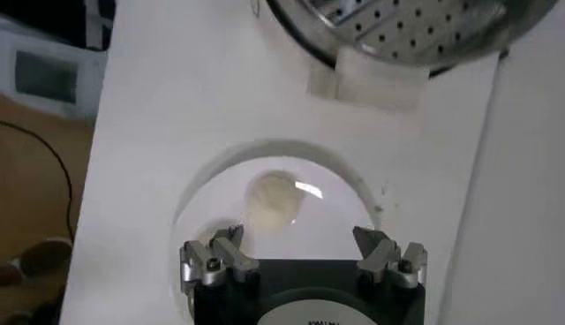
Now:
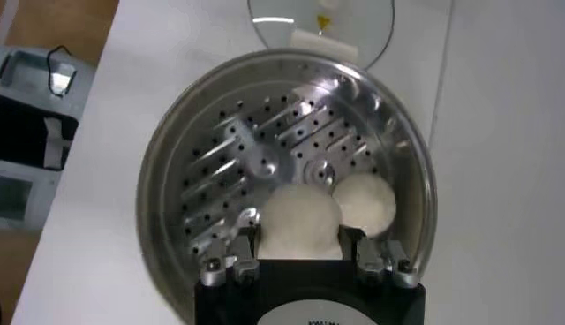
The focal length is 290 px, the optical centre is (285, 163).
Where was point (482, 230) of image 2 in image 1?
out of view
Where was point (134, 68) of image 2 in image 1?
out of view
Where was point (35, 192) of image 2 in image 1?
[82, 75]
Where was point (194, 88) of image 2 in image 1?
out of view
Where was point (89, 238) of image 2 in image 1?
[159, 43]
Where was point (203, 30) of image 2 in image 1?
out of view
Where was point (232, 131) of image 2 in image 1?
out of view
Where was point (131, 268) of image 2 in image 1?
[203, 77]
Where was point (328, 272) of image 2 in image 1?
on the gripper
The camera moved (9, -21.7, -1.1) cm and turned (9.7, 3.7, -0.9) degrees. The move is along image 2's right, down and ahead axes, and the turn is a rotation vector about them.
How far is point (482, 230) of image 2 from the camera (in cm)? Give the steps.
Match in image 1: out of view, so can't triangulate
Estimated depth ≈ 56.0 cm
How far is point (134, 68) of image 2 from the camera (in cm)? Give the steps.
Match in image 1: out of view, so can't triangulate
Estimated depth ≈ 47.1 cm
